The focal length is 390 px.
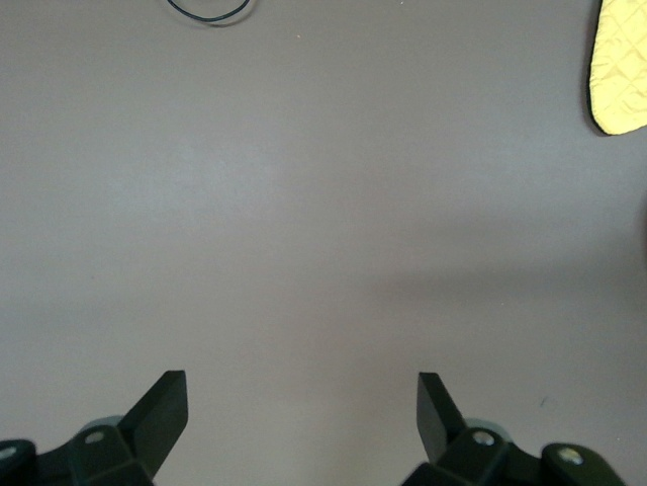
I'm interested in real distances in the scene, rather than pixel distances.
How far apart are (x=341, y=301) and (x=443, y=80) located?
0.36 meters

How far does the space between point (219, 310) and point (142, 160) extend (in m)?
0.26

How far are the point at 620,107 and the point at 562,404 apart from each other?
0.46 m

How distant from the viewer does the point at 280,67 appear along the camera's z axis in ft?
1.88

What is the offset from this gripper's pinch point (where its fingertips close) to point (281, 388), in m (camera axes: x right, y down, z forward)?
(-0.063, 0.165, 0.468)

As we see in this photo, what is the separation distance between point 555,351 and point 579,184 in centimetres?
26.3

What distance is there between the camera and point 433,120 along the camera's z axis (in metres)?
0.58

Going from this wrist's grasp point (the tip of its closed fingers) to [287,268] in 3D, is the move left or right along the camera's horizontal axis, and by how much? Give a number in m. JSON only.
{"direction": "left", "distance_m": 0.050}

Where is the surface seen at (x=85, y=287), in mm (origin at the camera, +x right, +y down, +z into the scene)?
(-384, 63, 618)

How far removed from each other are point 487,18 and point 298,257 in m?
0.45

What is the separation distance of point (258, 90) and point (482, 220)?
0.39 meters

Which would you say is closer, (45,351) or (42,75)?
(42,75)

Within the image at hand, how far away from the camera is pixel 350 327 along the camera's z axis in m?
0.62

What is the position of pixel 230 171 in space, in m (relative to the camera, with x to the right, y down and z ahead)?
(-0.145, -0.115, 0.593)

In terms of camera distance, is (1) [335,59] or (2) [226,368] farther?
(2) [226,368]

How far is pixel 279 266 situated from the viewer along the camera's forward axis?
0.61m

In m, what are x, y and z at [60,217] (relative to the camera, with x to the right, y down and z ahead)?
(-0.416, -0.047, 0.606)

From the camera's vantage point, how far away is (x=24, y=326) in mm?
628

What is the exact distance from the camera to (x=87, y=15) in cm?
57.1

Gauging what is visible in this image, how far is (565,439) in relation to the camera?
635 mm

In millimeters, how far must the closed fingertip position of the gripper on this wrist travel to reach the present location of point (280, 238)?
450

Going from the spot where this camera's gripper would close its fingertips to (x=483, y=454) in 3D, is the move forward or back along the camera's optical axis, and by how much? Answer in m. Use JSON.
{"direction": "back", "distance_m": 0.064}

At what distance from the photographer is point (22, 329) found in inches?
24.76

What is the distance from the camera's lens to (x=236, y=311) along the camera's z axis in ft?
2.03
